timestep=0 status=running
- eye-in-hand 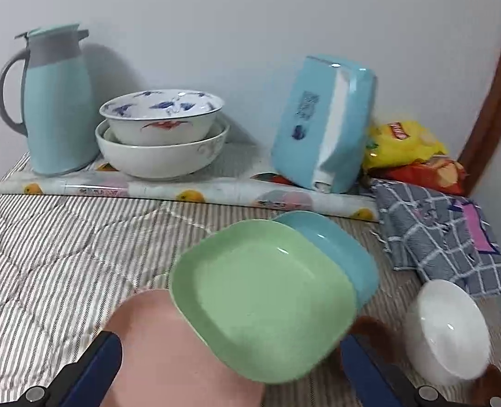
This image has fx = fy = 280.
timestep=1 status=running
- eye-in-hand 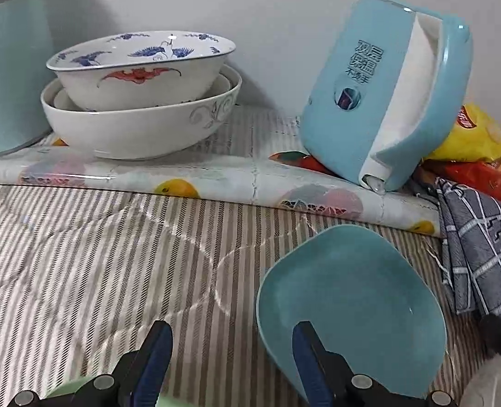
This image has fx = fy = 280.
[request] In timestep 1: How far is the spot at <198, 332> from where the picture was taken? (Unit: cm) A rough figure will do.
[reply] 17 centimeters.
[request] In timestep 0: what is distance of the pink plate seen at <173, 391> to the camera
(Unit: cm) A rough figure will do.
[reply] 19 centimeters.
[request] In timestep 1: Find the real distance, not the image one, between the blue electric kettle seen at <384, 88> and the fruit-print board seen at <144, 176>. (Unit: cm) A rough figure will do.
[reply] 22 centimeters.
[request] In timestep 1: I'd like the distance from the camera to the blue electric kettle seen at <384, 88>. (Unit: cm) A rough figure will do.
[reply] 22 centimeters.
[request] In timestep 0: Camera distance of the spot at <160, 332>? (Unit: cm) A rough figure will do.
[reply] 22 centimeters.
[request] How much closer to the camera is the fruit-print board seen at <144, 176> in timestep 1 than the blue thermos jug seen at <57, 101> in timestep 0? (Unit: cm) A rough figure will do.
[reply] 10 centimeters.
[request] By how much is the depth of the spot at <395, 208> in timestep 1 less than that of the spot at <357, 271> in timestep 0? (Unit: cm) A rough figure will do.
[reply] 6 centimeters.
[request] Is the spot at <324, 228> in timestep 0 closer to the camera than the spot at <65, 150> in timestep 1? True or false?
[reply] False.
